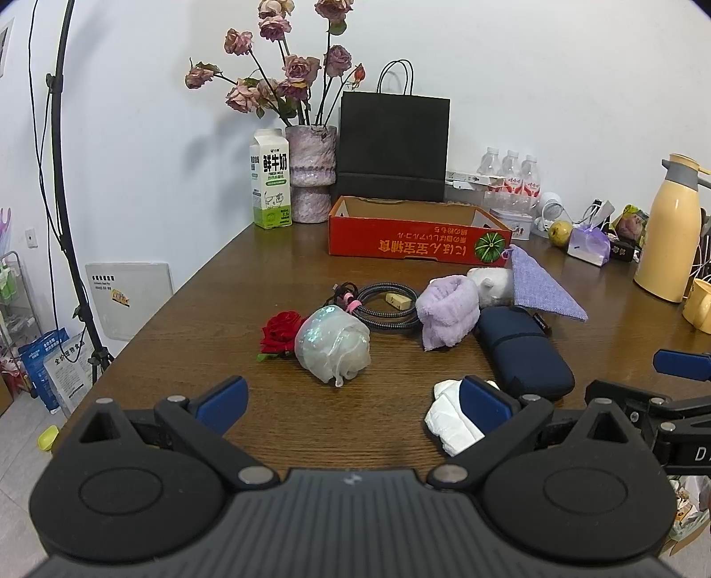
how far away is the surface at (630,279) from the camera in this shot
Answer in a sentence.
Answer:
From the viewpoint of this photo, the surface at (630,279) is 56.2 centimeters away.
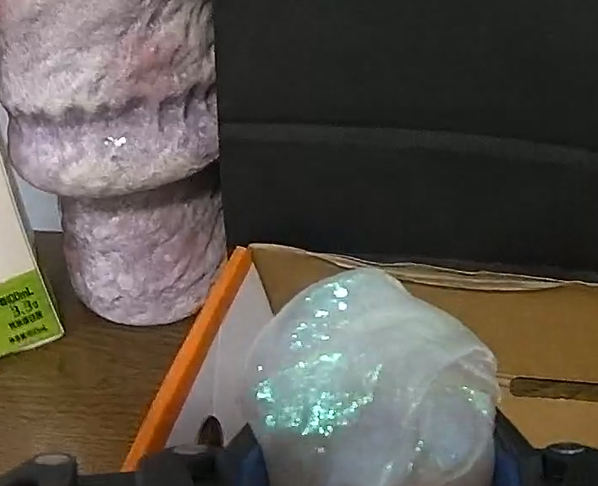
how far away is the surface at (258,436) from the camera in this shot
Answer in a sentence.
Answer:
From the viewpoint of this photo, the surface at (258,436) is 11.8 centimeters away.
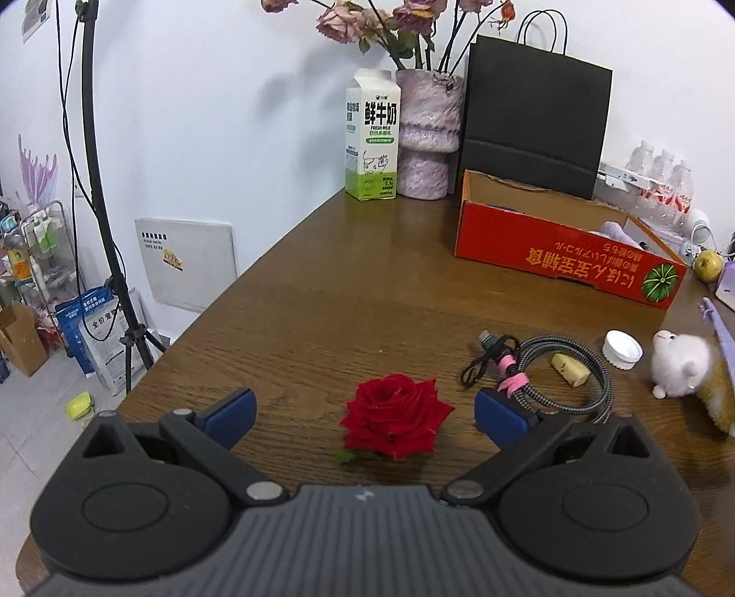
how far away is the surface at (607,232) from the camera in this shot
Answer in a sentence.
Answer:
From the viewpoint of this photo, the surface at (607,232) is 37.6 centimeters away.
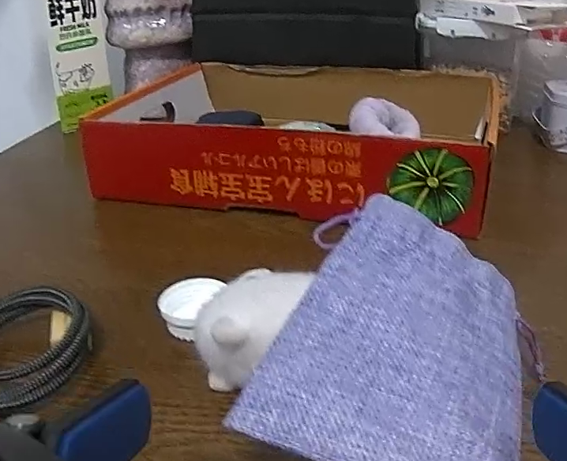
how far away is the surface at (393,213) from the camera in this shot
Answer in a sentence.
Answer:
From the viewpoint of this photo, the surface at (393,213) is 26.6 centimeters away.
